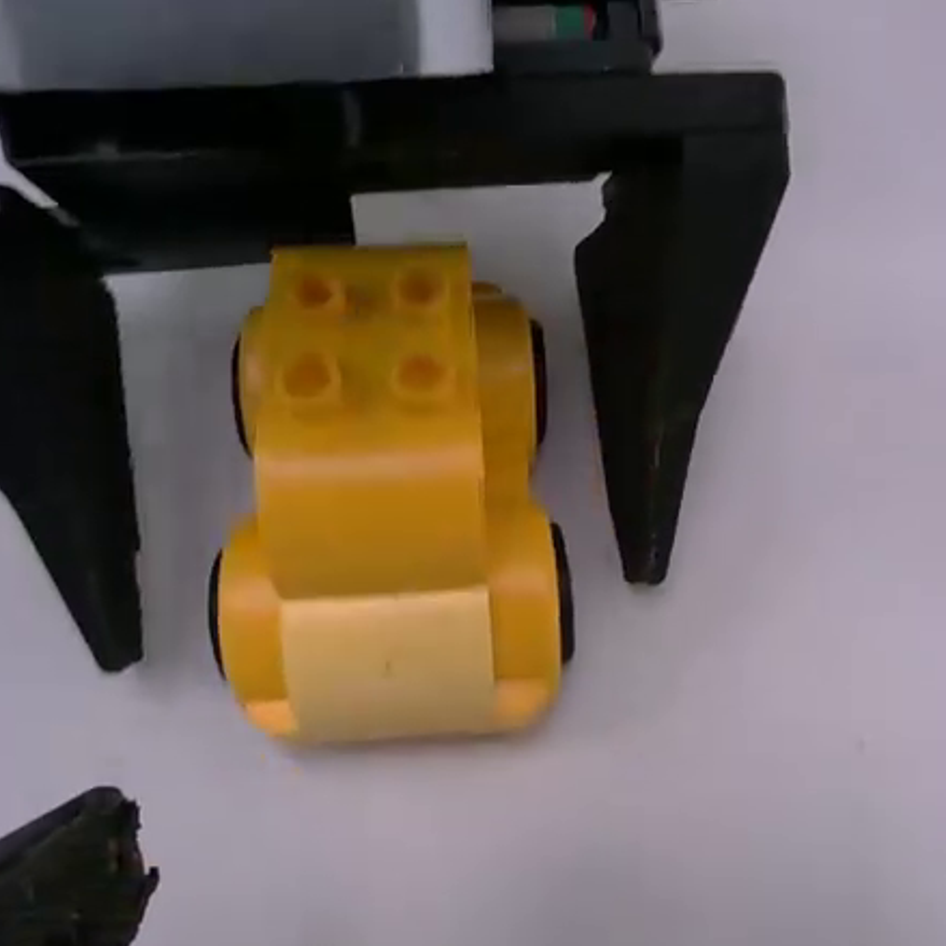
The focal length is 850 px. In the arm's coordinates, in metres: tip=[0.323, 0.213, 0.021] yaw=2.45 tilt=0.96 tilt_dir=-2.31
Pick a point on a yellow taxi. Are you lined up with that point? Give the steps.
Yellow taxi: pixel (373, 509)
Spot straight below the gripper: (526, 889)
Error right in the picture ≈ -0.025 m
Error up in the picture ≈ 0.046 m
Picture right, in the arm's axes = (cos(yaw), sin(yaw)) = (cos(2.45), sin(2.45)) = (-0.770, 0.638)
Picture up, in the arm's axes = (-sin(yaw), cos(yaw)) = (-0.638, -0.770)
Move = error right * picture right + error up * picture up = -0.025 * (-0.770, 0.638) + 0.046 * (-0.638, -0.770) = (-0.010, -0.051) m
Goal = tip + move = (0.323, 0.213) + (-0.010, -0.051) = (0.313, 0.162) m
Length of the move = sqrt((-0.010)^2 + (-0.051)^2) = 0.052 m
Lined up (within 0.02 m)? 0.052 >= 0.02, so no
